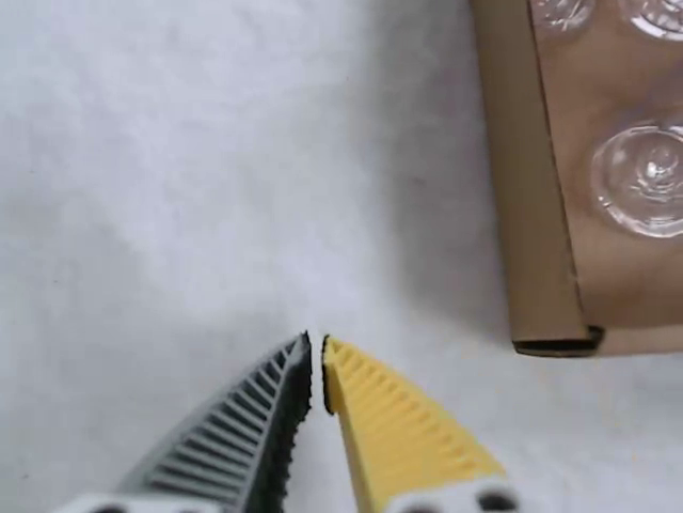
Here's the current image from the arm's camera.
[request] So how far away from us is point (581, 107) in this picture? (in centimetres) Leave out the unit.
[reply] 16.1
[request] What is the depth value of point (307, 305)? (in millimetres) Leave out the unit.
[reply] 153
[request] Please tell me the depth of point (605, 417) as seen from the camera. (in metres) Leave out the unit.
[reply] 0.144
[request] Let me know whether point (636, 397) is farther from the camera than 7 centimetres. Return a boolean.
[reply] True
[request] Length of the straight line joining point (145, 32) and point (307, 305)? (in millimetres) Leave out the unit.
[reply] 116
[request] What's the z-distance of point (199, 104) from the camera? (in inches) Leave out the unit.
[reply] 6.6
